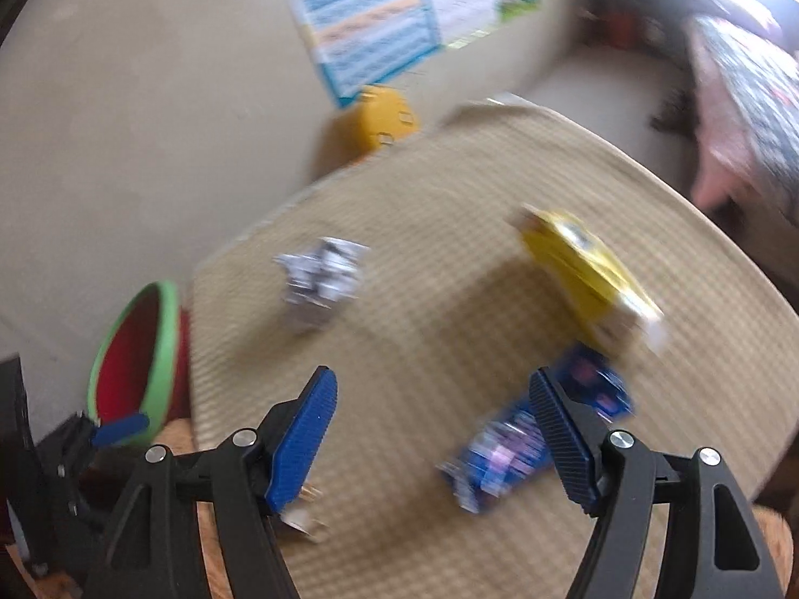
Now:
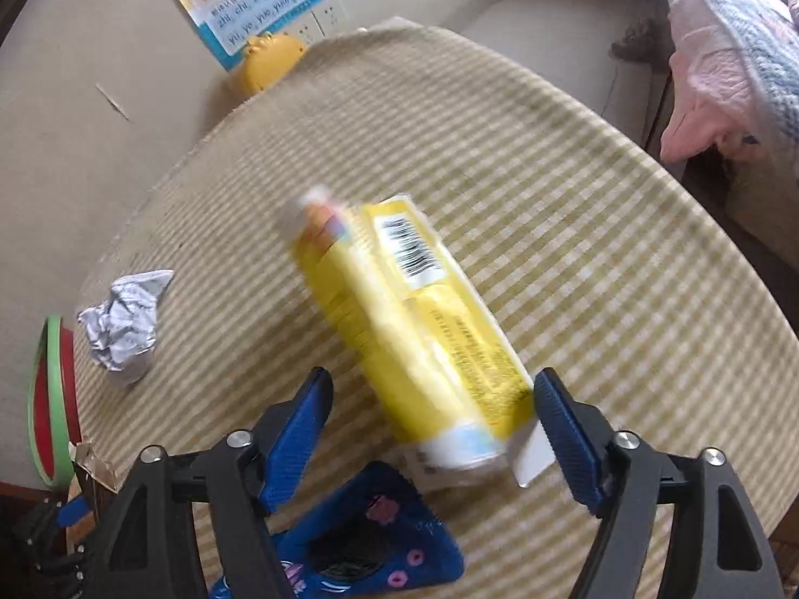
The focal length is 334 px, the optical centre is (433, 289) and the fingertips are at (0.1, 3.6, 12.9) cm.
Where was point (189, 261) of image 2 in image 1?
[380, 239]
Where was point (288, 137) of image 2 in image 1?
[463, 171]
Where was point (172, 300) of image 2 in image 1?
[365, 265]
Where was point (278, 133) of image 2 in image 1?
[452, 167]
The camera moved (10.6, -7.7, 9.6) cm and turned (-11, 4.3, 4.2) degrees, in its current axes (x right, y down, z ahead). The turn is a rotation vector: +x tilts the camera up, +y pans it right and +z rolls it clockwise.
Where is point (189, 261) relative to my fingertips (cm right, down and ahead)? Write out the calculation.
Same point in image 1: (380, 239)
Lens distortion: too large to triangulate
Depth ≈ 19.7 cm
Right of the camera ≈ -18.0 cm
Down from the camera ≈ -2.0 cm
From the fingertips = (right, down, depth) - fingertips = (-18.0, -2.0, 19.7) - (0.1, 3.6, 12.9) = (-18.1, -5.6, 6.8) cm
Between the fingers? no
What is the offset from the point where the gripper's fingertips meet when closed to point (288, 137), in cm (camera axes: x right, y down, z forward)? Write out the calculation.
Same point in image 1: (463, 171)
Lens distortion: too large to triangulate
Depth ≈ 21.9 cm
Right of the camera ≈ -11.1 cm
Down from the camera ≈ -11.6 cm
From the fingertips = (right, down, depth) - fingertips = (-11.1, -11.6, 21.9) - (0.1, 3.6, 12.9) = (-11.2, -15.2, 9.0) cm
Between the fingers? no
